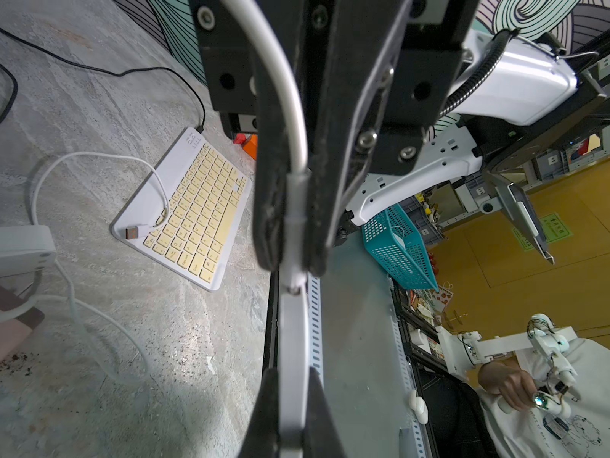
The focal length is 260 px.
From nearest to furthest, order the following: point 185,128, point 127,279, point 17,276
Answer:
point 17,276
point 127,279
point 185,128

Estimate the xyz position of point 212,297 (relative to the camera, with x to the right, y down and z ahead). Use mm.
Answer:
(-130, 89, 348)

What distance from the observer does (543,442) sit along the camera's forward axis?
72.5 centimetres

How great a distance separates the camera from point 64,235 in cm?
24.7

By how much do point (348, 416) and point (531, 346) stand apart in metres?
0.659

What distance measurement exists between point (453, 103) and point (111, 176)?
1.235ft

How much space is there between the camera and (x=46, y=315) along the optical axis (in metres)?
0.214

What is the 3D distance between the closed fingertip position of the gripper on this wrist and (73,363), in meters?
0.243

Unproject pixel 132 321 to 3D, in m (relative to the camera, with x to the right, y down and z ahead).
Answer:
(-0.187, 0.094, 0.262)

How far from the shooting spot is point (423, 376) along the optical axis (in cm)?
76.7

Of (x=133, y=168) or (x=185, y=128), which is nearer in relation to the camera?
(x=133, y=168)

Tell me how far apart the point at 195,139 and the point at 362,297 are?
515 mm

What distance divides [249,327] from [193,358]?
0.093 m

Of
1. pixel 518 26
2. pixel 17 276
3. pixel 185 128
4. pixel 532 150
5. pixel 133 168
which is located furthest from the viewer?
pixel 518 26

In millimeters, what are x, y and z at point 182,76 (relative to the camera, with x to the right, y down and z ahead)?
(-242, -280, 491)

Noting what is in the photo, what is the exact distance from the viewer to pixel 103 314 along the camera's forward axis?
0.244 m

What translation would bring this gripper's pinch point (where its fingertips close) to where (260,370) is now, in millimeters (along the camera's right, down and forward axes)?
(-58, 136, 263)

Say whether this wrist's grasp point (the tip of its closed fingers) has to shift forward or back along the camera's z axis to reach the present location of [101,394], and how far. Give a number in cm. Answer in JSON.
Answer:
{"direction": "forward", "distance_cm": 12.7}

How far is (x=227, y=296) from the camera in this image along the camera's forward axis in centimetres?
36.5

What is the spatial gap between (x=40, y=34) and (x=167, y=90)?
0.537 feet

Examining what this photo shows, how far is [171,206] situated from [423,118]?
33.4 centimetres

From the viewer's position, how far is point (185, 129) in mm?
438

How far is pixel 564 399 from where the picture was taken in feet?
2.402

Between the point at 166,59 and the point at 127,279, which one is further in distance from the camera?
the point at 166,59

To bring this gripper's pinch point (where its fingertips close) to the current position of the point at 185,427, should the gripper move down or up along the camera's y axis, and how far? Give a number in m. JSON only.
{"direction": "down", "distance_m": 0.145}

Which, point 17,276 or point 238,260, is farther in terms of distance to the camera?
point 238,260

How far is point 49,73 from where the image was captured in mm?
301
